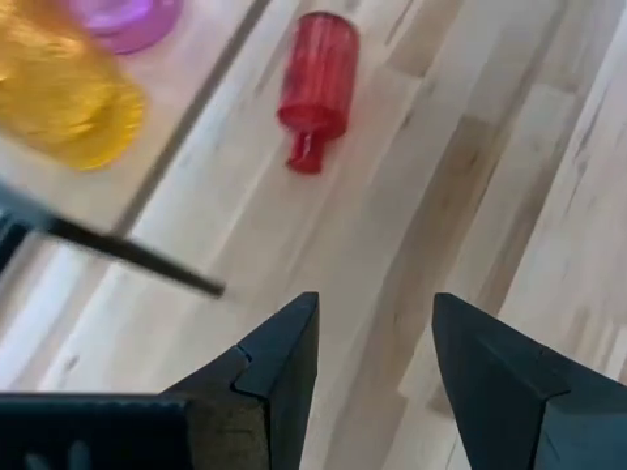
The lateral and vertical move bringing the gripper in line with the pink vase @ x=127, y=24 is 12.6cm left and 8.7cm up.
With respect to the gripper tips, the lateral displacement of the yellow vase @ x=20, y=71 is 13.7cm left.
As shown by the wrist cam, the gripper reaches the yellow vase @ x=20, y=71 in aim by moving up.
